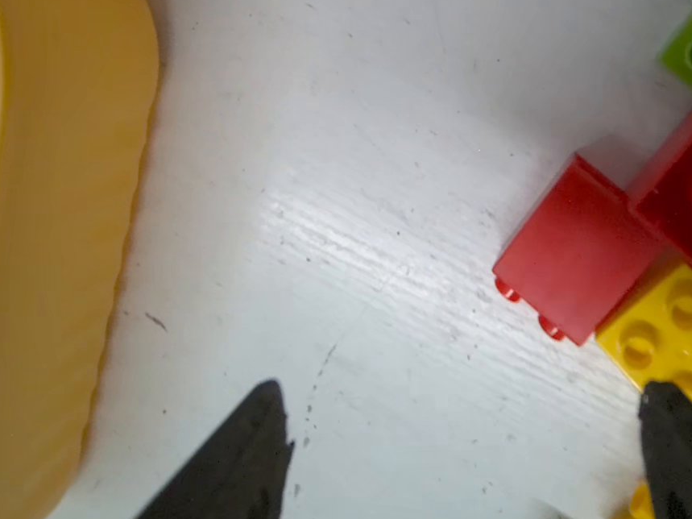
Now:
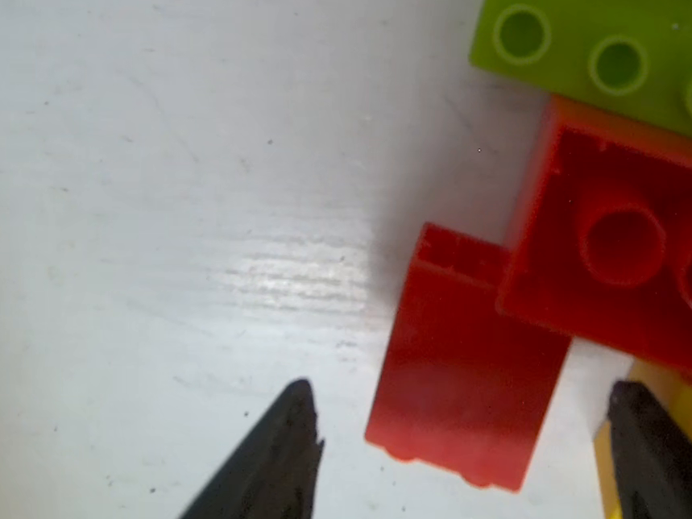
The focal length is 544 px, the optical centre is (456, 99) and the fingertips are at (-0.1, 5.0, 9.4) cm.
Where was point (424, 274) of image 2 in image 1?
[576, 176]
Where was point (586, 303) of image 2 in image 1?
[684, 230]
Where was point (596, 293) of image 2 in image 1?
out of view
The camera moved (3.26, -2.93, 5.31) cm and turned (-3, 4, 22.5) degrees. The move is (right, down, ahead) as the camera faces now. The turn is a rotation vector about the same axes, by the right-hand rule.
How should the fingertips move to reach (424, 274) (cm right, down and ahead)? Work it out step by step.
Match in image 1: (576, 176)
Lens distortion: small
Without the rotation = (576, 176) rotated by (3, -4, -22.5) degrees = (552, 104)
Parallax in y = 104 - 274 = -170 px
Pixels from centre = 104 - 99 = 5 px
Depth = (focal length × move down - pixels from centre × move ahead) / parallax = (544 × (-2.93) - 5 × 5.31) / (-170) = (-1593.92 - 26.55) / (-170) = -1620.47 / (-170) = 9.5 cm
Right of the camera ≈ -0.6 cm
Down from the camera ≈ 2.9 cm
From the fingertips = (right, down, depth) - fingertips = (-0.6, 2.9, 9.5) - (-0.1, 5.0, 9.4) = (-0.5, -2.1, 0.1) cm
Would the fingertips close on that exact spot? no
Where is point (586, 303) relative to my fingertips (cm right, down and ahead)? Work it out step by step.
Match in image 1: (684, 230)
Lens distortion: small
Without the rotation = (684, 230) rotated by (3, -4, -22.5) degrees = (666, 111)
Parallax in y = 111 - 303 = -192 px
Pixels from centre = 111 - 99 = 12 px
Depth = (focal length × move down - pixels from centre × move ahead) / parallax = (544 × (-2.93) - 12 × 5.31) / (-192) = (-1593.92 - 63.72) / (-192) = -1657.64 / (-192) = 8.6 cm
Right of the camera ≈ 2.0 cm
Down from the camera ≈ 3.0 cm
From the fingertips = (right, down, depth) - fingertips = (2.0, 3.0, 8.6) - (-0.1, 5.0, 9.4) = (2.1, -2.0, -0.8) cm
Would the fingertips close on that exact spot? no
